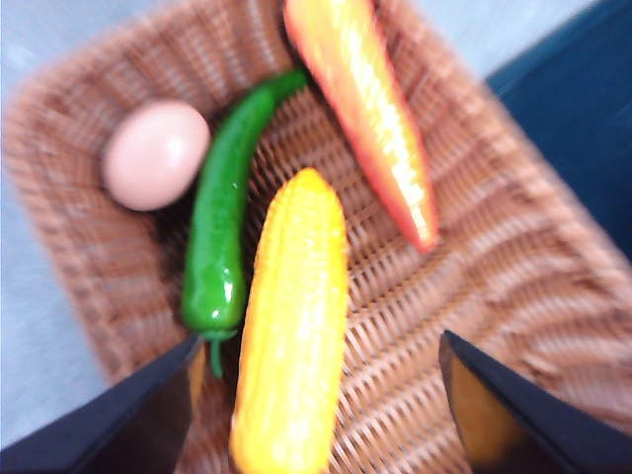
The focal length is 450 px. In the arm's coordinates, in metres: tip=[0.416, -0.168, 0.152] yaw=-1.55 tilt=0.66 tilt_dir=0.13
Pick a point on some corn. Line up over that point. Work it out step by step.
Corn: pixel (291, 336)
Where the gripper would land: (340, 355)
Gap right in the image ≈ -0.020 m
Gap up in the image ≈ 0.007 m
Image right, in the arm's axes = (cos(yaw), sin(yaw)) = (cos(-1.55), sin(-1.55)) = (0.021, -1.000)
Image up, in the arm's axes = (-sin(yaw), cos(yaw)) = (1.000, 0.021)
Move = gap right * image right + gap up * image up = -0.020 * (0.021, -1.000) + 0.007 * (1.000, 0.021) = (0.007, 0.020) m
Target = tip + move = (0.416, -0.168) + (0.007, 0.020) = (0.423, -0.148) m
Length of the move = sqrt(0.007^2 + 0.020^2) = 0.021 m
Lined up to begin with (within 0.02 m)? 0.021 >= 0.02, so no
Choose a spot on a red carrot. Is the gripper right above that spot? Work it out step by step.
Red carrot: pixel (365, 99)
Where the gripper would land: (340, 355)
Gap right in the image ≈ 0.014 m
Gap up in the image ≈ 0.117 m
Image right, in the arm's axes = (cos(yaw), sin(yaw)) = (cos(-1.55), sin(-1.55)) = (0.021, -1.000)
Image up, in the arm's axes = (-sin(yaw), cos(yaw)) = (1.000, 0.021)
Move = gap right * image right + gap up * image up = 0.014 * (0.021, -1.000) + 0.117 * (1.000, 0.021) = (0.117, -0.012) m
Target = tip + move = (0.416, -0.168) + (0.117, -0.012) = (0.533, -0.180) m
Length of the move = sqrt(0.117^2 + (-0.012)^2) = 0.118 m
Lined up (within 0.02 m)? 0.118 >= 0.02, so no
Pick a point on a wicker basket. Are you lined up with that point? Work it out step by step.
Wicker basket: pixel (494, 257)
Where the gripper would land: (340, 355)
Gap right in the image ≈ 0.074 m
Gap up in the image ≈ 0.046 m
Image right, in the arm's axes = (cos(yaw), sin(yaw)) = (cos(-1.55), sin(-1.55)) = (0.021, -1.000)
Image up, in the arm's axes = (-sin(yaw), cos(yaw)) = (1.000, 0.021)
Move = gap right * image right + gap up * image up = 0.074 * (0.021, -1.000) + 0.046 * (1.000, 0.021) = (0.048, -0.073) m
Target = tip + move = (0.416, -0.168) + (0.048, -0.073) = (0.464, -0.241) m
Length of the move = sqrt(0.048^2 + (-0.073)^2) = 0.087 m
Lined up (within 0.02 m)? 0.087 >= 0.02, so no
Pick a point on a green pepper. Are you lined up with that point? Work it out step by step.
Green pepper: pixel (222, 227)
Where the gripper would land: (340, 355)
Gap right in the image ≈ -0.056 m
Gap up in the image ≈ 0.060 m
Image right, in the arm's axes = (cos(yaw), sin(yaw)) = (cos(-1.55), sin(-1.55)) = (0.021, -1.000)
Image up, in the arm's axes = (-sin(yaw), cos(yaw)) = (1.000, 0.021)
Move = gap right * image right + gap up * image up = -0.056 * (0.021, -1.000) + 0.060 * (1.000, 0.021) = (0.059, 0.057) m
Target = tip + move = (0.416, -0.168) + (0.059, 0.057) = (0.475, -0.111) m
Length of the move = sqrt(0.059^2 + 0.057^2) = 0.082 m
Lined up (within 0.02 m)? 0.082 >= 0.02, so no
